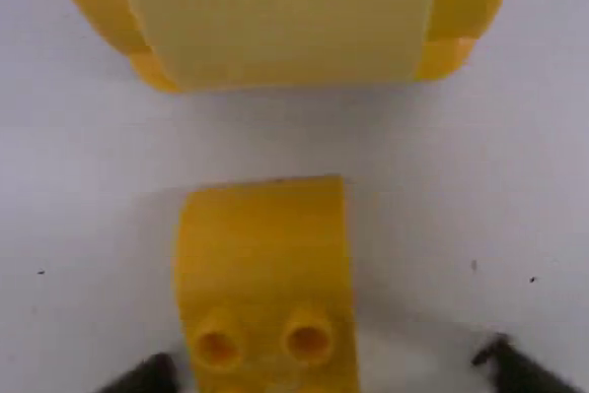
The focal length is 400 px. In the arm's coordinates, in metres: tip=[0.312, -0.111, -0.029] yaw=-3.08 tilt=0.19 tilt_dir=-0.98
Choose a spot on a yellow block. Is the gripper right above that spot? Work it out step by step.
Yellow block: at (269, 310)
Spot straight below the gripper: (335, 372)
Error right in the picture ≈ -0.009 m
Error up in the picture ≈ 0.028 m
Picture right, in the arm's axes = (cos(yaw), sin(yaw)) = (cos(-3.08), sin(-3.08)) = (-0.998, -0.062)
Picture up, in the arm's axes = (-sin(yaw), cos(yaw)) = (0.062, -0.998)
Move = error right · picture right + error up · picture up = -0.009 · (-0.998, -0.062) + 0.028 · (0.062, -0.998) = (0.011, -0.027) m
New position = tip + move = (0.312, -0.111) + (0.011, -0.027) = (0.323, -0.138) m
Distance to move = √(0.011² + (-0.027)²) = 0.029 m
Lined up (within 0.02 m)? 0.029 ≥ 0.02, so no
